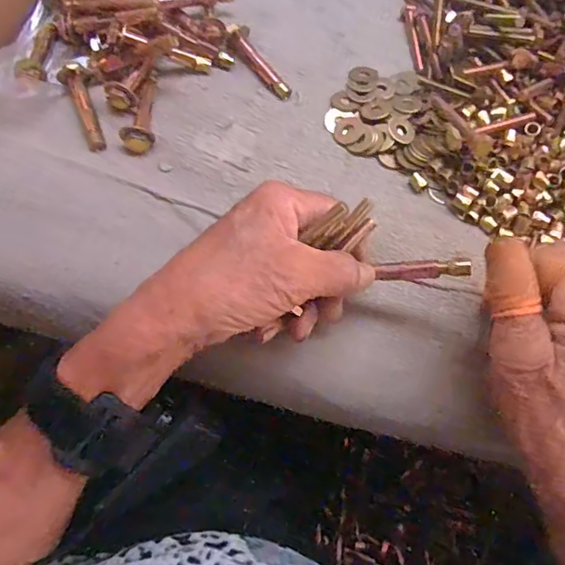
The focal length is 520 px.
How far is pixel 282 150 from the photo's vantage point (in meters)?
0.346

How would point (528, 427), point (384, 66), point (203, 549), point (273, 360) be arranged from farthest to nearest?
point (384, 66) → point (203, 549) → point (273, 360) → point (528, 427)

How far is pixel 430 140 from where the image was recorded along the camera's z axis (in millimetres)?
333

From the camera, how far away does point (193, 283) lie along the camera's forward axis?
0.236 meters

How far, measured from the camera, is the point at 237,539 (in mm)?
339

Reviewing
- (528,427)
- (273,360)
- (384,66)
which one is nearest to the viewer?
(528,427)

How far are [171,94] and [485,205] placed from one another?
0.219 metres

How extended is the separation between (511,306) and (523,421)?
5.2 cm

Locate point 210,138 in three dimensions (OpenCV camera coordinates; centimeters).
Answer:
(-4.7, -9.6, 34.0)

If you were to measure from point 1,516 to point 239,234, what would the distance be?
6.31 inches

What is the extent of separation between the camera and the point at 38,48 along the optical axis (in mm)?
348

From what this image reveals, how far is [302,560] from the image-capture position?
0.341 m

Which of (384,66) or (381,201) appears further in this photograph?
(384,66)

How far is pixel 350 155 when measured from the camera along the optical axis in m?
0.342

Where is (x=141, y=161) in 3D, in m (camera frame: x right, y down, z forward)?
(-0.088, -0.077, 0.327)

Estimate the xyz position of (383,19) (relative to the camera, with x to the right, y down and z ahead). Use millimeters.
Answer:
(81, -212, 391)

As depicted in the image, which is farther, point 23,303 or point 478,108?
point 478,108

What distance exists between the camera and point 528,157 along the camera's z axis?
311 millimetres

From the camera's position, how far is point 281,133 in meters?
0.349

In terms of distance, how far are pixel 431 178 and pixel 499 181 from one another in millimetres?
43

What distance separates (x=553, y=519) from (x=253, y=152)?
264mm

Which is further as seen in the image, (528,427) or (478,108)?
(478,108)

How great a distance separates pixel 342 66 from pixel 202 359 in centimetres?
24.0
